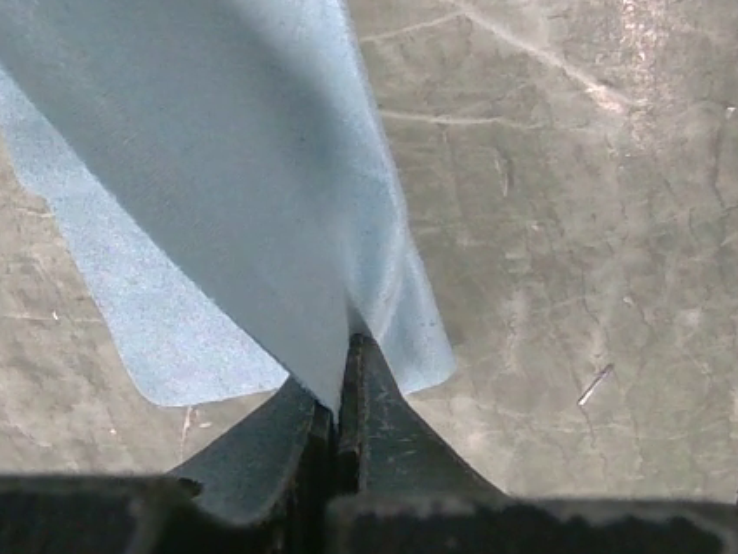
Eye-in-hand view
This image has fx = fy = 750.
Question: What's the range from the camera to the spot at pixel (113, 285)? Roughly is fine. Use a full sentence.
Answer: Along the camera's viewing axis, the spot at pixel (113, 285) is 0.15 metres out.

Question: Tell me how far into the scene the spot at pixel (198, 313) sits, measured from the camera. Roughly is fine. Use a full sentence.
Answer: The distance from the camera to the spot at pixel (198, 313) is 0.16 metres.

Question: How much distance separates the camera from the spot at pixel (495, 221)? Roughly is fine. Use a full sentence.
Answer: The spot at pixel (495, 221) sits 0.14 metres from the camera.

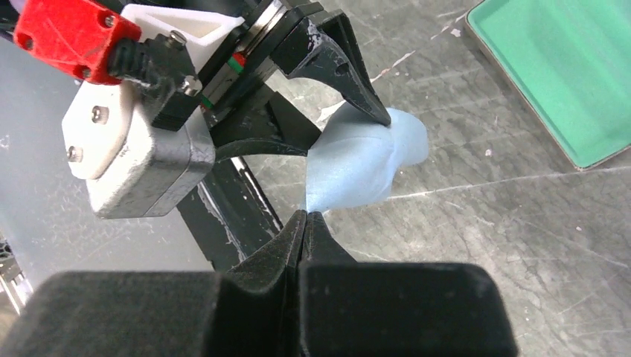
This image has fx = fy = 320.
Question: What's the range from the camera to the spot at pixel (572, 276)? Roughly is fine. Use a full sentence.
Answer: Along the camera's viewing axis, the spot at pixel (572, 276) is 0.28 metres out.

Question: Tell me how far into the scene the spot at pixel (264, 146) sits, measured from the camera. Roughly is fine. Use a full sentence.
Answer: The distance from the camera to the spot at pixel (264, 146) is 0.19 metres.

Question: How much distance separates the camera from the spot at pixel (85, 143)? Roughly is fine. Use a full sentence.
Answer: The spot at pixel (85, 143) sits 0.10 metres from the camera.

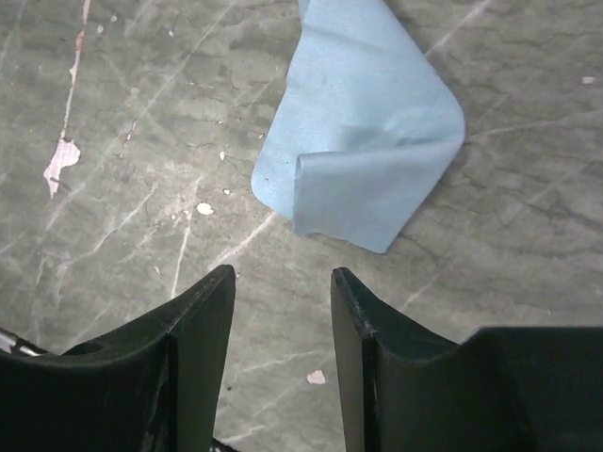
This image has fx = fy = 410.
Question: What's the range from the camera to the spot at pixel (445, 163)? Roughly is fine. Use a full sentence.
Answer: Along the camera's viewing axis, the spot at pixel (445, 163) is 0.16 metres out.

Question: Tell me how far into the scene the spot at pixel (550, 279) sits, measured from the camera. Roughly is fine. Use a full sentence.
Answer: The distance from the camera to the spot at pixel (550, 279) is 0.18 metres.

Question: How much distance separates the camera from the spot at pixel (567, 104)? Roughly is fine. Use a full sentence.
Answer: The spot at pixel (567, 104) sits 0.16 metres from the camera.

